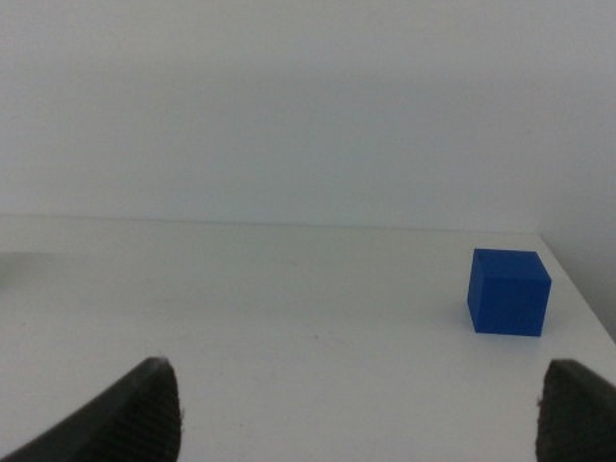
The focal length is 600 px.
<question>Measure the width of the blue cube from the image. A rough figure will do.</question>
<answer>~60 mm</answer>
